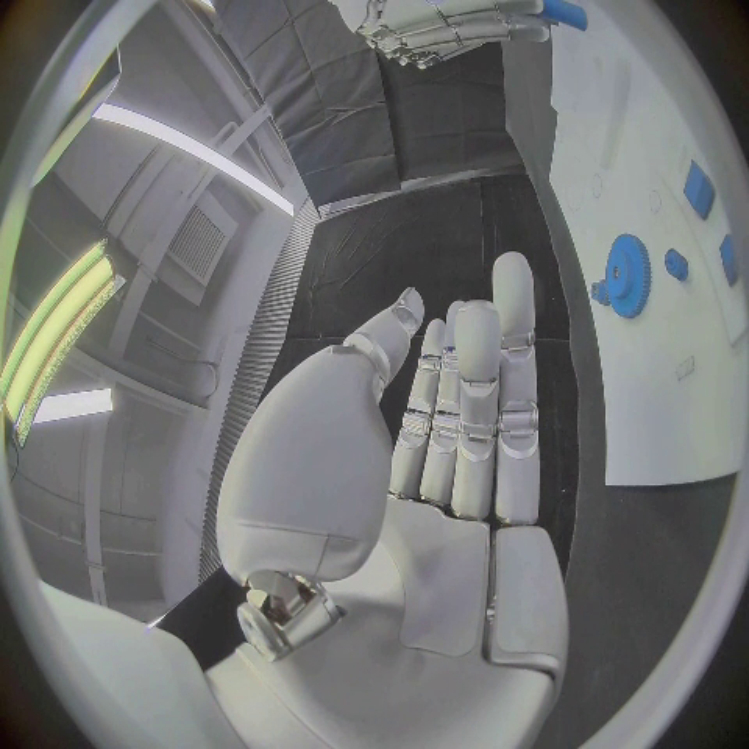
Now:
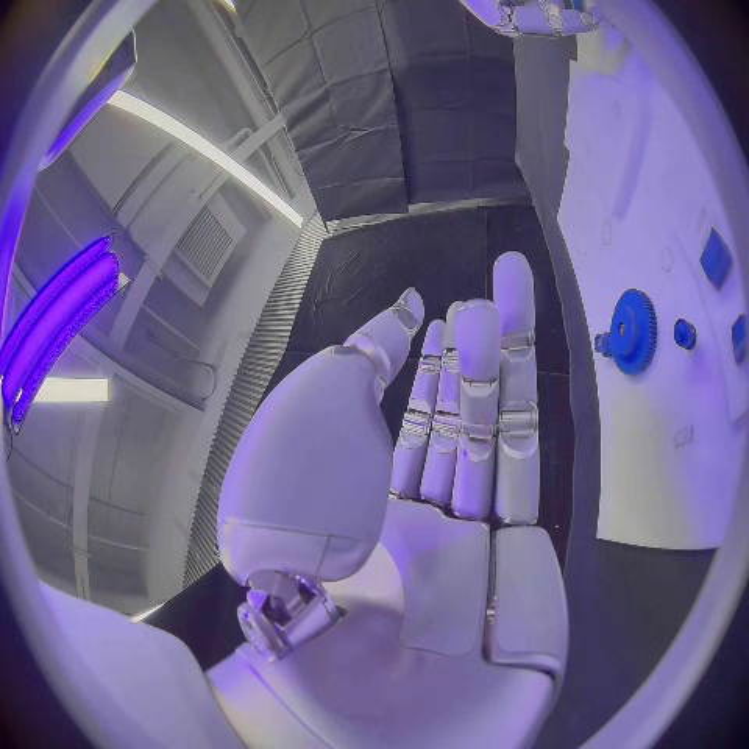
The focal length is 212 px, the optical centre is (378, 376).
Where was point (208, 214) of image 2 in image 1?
[198, 213]
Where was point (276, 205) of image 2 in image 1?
[267, 195]
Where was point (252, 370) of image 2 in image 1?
[253, 363]
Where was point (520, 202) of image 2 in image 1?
[513, 171]
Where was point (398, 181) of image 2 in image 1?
[389, 159]
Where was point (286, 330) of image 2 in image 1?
[284, 319]
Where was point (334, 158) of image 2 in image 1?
[323, 142]
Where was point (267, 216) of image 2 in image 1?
[258, 207]
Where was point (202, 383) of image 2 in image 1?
[204, 381]
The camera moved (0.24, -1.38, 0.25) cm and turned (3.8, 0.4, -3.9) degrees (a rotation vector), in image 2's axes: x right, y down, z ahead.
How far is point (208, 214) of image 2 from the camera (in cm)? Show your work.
Match in image 1: (198, 213)
Lens distortion: too large to triangulate
Depth by eye ≈ 138.5 cm
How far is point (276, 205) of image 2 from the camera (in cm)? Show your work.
Match in image 1: (267, 195)
Lens distortion: too large to triangulate
Depth by eye ≈ 150.8 cm
